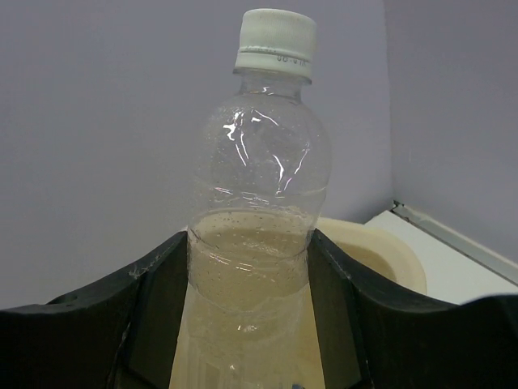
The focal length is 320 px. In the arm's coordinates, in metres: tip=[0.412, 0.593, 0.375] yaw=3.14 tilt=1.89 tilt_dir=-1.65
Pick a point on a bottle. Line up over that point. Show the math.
Bottle: at (261, 161)
Where the gripper would land: (249, 238)
Gap right in the picture ≈ 0.014 m
Gap up in the picture ≈ 0.002 m
Picture right, in the arm's axes = (cos(yaw), sin(yaw)) = (cos(3.14), sin(3.14)) = (-1.000, 0.002)
Picture up, in the arm's axes = (-sin(yaw), cos(yaw)) = (-0.002, -1.000)
Move = gap right × picture right + gap up × picture up = 0.014 × (-1.000, 0.002) + 0.002 × (-0.002, -1.000) = (-0.014, -0.002) m
Target = tip + move = (0.412, 0.593) + (-0.014, -0.002) = (0.398, 0.591) m
Length of the move = √((-0.014)² + (-0.002)²) = 0.014 m
Lined up before the move (within 0.02 m)? 0.014 < 0.02, so yes
